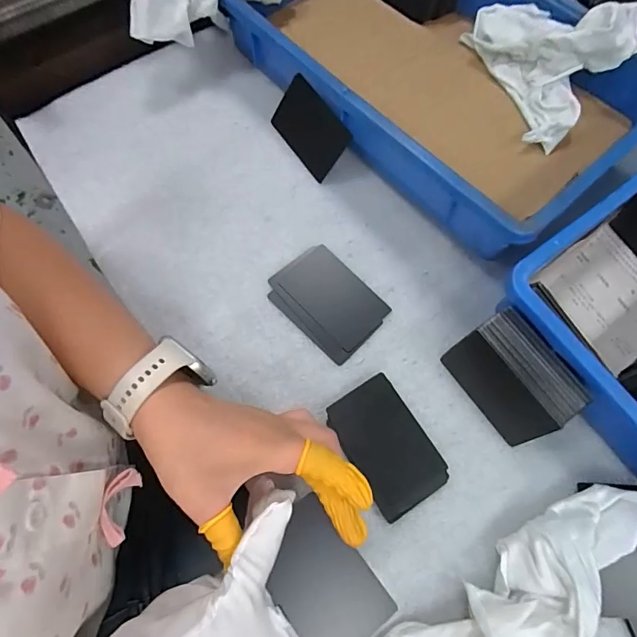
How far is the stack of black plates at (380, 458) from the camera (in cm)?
31.8
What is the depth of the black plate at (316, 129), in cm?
39.9
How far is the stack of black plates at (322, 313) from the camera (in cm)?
35.7
